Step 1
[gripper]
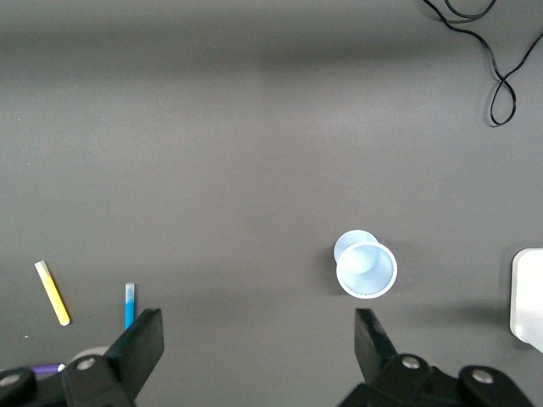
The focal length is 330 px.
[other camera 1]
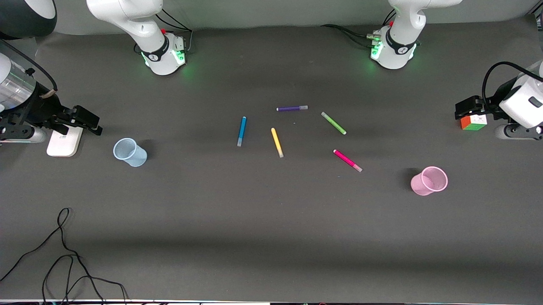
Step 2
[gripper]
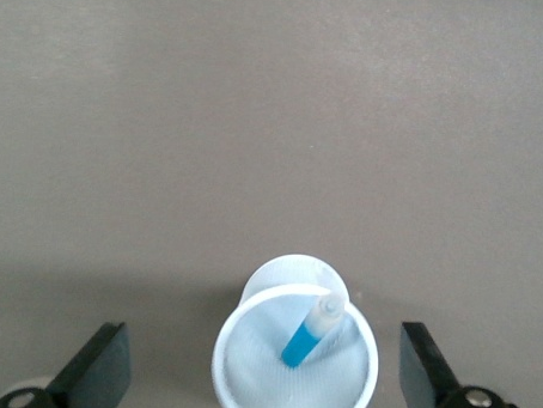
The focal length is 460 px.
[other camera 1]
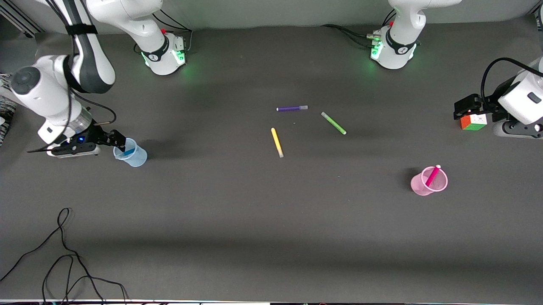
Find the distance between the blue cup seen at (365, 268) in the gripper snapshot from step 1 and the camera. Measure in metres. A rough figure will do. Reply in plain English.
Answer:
I'd estimate 0.58 metres.
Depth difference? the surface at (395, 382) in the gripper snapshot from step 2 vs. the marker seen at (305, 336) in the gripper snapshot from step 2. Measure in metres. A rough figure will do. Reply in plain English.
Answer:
0.09 metres behind.
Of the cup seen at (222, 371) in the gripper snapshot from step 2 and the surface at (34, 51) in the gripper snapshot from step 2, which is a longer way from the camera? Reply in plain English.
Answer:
The more distant is the surface at (34, 51) in the gripper snapshot from step 2.
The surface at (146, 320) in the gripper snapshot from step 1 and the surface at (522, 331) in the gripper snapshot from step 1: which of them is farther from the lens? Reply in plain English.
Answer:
the surface at (522, 331) in the gripper snapshot from step 1
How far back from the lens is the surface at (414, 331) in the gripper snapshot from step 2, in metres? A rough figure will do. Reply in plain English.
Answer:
The surface at (414, 331) in the gripper snapshot from step 2 sits about 0.14 metres away.
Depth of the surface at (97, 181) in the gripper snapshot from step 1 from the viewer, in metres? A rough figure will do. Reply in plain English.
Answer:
I'd say 0.60 metres.
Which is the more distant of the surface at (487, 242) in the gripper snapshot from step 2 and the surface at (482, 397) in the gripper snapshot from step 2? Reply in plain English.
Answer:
The surface at (487, 242) in the gripper snapshot from step 2.
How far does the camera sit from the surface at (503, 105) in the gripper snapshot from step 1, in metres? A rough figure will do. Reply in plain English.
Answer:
0.54 metres, roughly.
